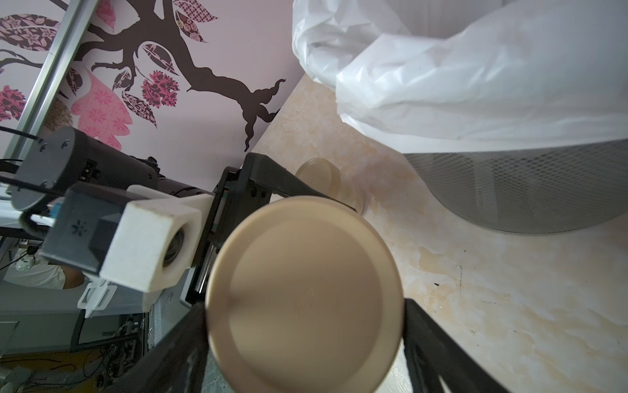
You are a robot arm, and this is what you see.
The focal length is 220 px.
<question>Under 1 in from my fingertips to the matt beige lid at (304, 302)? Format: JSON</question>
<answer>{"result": true}</answer>
